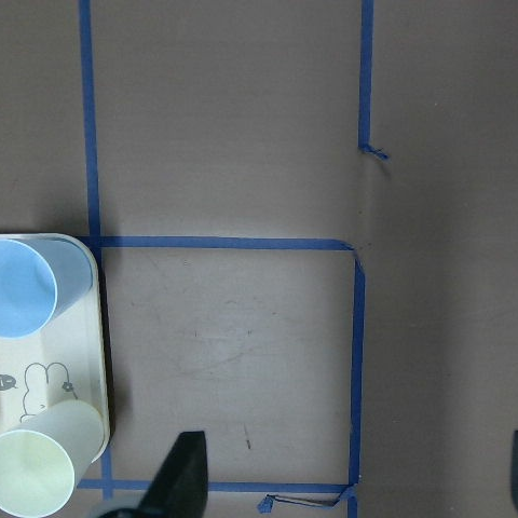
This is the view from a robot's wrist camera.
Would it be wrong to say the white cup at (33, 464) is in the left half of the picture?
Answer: No.
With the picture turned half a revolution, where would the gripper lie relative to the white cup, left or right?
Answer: Left.
